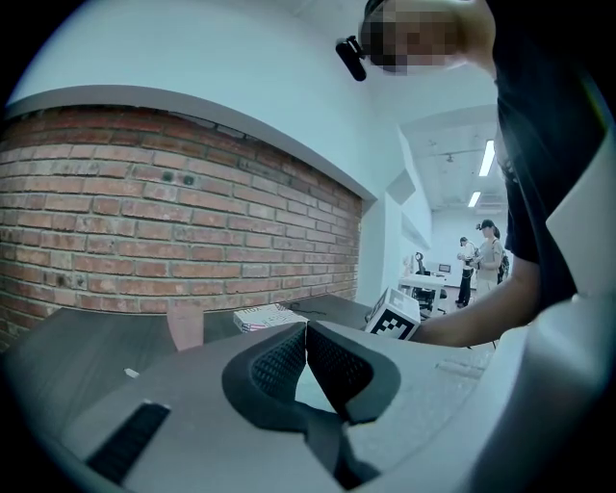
**Range to the spot at 368,131? No need to be exact.**
91 cm

**Does the camera see the spot at 232,236 at a greater distance than the spot at 192,223?**
yes

**How far off is the spot at 235,280 from whoever took this picture? No need to be exact.**
50 cm

**Tell me which of the spot at 401,261 and the spot at 216,128 sits nearer to the lens.**
the spot at 216,128

**Range to the spot at 352,148? No need to be exact.**
75 cm

